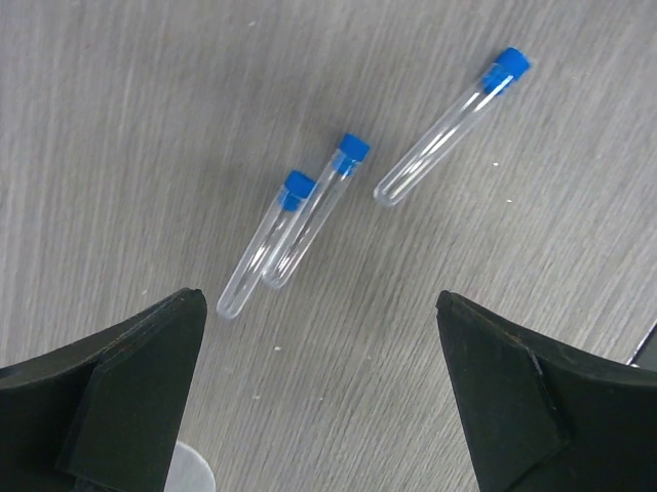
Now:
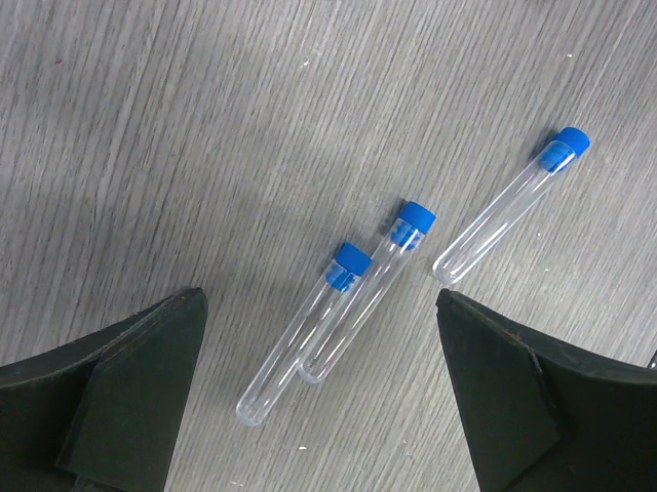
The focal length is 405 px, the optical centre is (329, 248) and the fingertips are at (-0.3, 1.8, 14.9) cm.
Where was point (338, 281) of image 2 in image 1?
[288, 204]
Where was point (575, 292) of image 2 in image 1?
[547, 227]
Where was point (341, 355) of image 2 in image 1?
[297, 264]
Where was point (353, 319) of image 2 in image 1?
[306, 235]
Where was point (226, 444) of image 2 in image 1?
[217, 334]
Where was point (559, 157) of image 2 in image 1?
[498, 80]
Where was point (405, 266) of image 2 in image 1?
[347, 189]
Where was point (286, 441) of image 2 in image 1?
[264, 340]
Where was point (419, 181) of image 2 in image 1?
[360, 116]
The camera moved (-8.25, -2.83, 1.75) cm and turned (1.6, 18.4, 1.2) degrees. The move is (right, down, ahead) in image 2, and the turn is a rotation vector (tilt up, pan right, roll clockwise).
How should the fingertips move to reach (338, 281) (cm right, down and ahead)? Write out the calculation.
Same point in image 1: (288, 204)
Lens distortion: small
With the camera's turn undone = (288, 204) rotated by (-1.6, -18.4, -1.2) degrees = (147, 214)
Parallax in x = 147 - 338 = -191 px
Pixels from centre = 147 - 329 = -182 px
Depth = (focal length · move right - pixels from centre · move ahead) / parallax = (405 · (-8.25) - (-182) · 1.75) / (-191) = (-3341.25 - (-318.5)) / (-191) = -3022.75 / (-191) = 15.8 cm
Right of the camera = (x - centre x) · depth / focal length = (338 - 329) · 15.8 / 405 = 0.4 cm
Down from the camera = (y - centre y) · depth / focal length = (281 - 248) · 15.8 / 405 = 1.3 cm
From the fingertips = (right, down, depth) - fingertips = (0.4, 1.3, 15.8) - (-0.3, 1.8, 14.9) = (0.7, -0.5, 0.9) cm
Would closing now pinch that exact spot? maybe
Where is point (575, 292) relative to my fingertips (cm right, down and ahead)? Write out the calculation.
Same point in image 1: (547, 227)
Lens distortion: small
With the camera's turn undone = (547, 227) rotated by (-1.6, -18.4, -1.2) degrees = (399, 237)
Parallax in x = 399 - 575 = -176 px
Pixels from centre = 399 - 329 = 70 px
Depth = (focal length · move right - pixels from centre · move ahead) / parallax = (405 · (-8.25) - 70 · 1.75) / (-176) = (-3341.25 - 122.5) / (-176) = -3463.75 / (-176) = 19.7 cm
Right of the camera = (x - centre x) · depth / focal length = (575 - 329) · 19.7 / 405 = 12.0 cm
Down from the camera = (y - centre y) · depth / focal length = (292 - 248) · 19.7 / 405 = 2.1 cm
From the fingertips = (right, down, depth) - fingertips = (12.0, 2.1, 19.7) - (-0.3, 1.8, 14.9) = (12.3, 0.3, 4.8) cm
Would closing now pinch that exact spot? no
